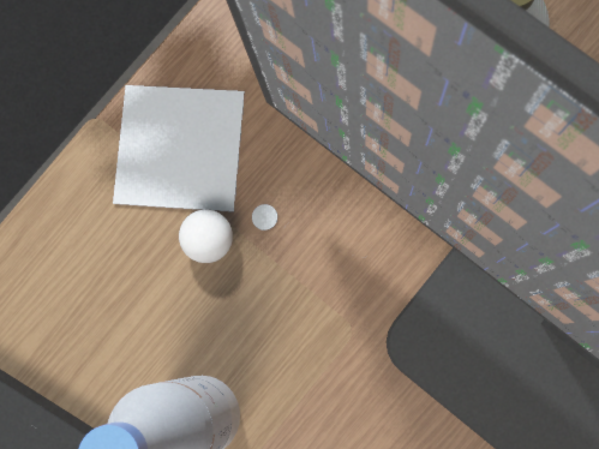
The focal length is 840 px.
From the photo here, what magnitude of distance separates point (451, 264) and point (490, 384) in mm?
90

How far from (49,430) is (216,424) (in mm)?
153

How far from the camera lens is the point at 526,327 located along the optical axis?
60.8 centimetres

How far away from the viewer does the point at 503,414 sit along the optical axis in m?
0.600

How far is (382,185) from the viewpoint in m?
0.514

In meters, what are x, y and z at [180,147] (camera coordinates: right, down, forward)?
(-0.093, -0.060, 0.652)

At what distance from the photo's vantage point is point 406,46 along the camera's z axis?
0.886 feet

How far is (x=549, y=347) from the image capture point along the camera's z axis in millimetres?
605

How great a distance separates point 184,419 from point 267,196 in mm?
222

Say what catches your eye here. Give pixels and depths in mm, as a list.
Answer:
- tile (179, 148): 652 mm
- ball (205, 235): 604 mm
- coin (264, 216): 641 mm
- bottle (161, 433): 443 mm

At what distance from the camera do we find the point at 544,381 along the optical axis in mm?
602

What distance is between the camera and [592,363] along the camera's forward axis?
59.7cm

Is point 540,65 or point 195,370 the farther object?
point 195,370

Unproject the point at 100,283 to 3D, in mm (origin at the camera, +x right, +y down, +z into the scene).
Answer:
(-154, 46, 645)

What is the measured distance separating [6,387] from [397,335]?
0.947 feet

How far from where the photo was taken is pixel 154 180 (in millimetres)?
650
